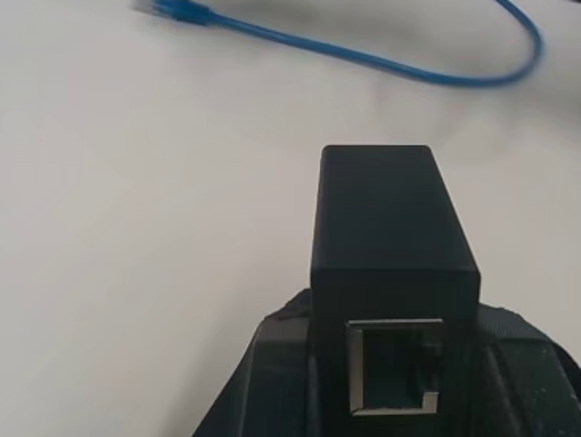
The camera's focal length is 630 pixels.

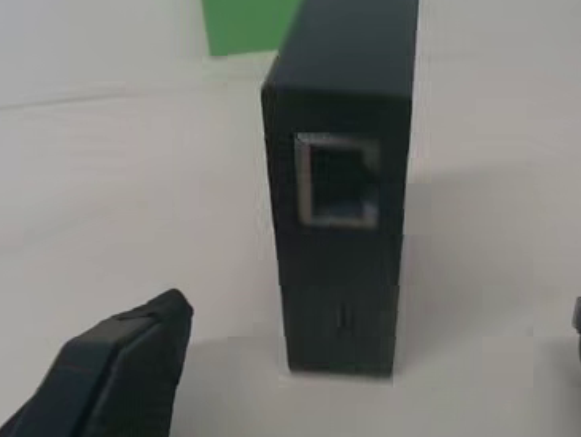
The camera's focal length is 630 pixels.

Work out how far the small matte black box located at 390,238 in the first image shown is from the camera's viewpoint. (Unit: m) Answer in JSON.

{"answer_m": 0.079}

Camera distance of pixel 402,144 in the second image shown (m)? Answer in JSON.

{"answer_m": 0.083}

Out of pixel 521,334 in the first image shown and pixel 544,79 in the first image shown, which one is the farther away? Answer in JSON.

{"answer": "pixel 544,79 in the first image shown"}

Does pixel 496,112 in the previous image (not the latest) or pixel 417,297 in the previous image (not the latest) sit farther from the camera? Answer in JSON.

{"answer": "pixel 496,112 in the previous image (not the latest)"}

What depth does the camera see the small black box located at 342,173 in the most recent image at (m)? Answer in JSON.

{"answer_m": 0.087}

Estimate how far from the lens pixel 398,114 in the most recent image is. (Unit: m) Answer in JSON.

{"answer_m": 0.081}

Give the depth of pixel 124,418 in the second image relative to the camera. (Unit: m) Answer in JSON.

{"answer_m": 0.071}

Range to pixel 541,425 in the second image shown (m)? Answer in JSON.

{"answer_m": 0.096}

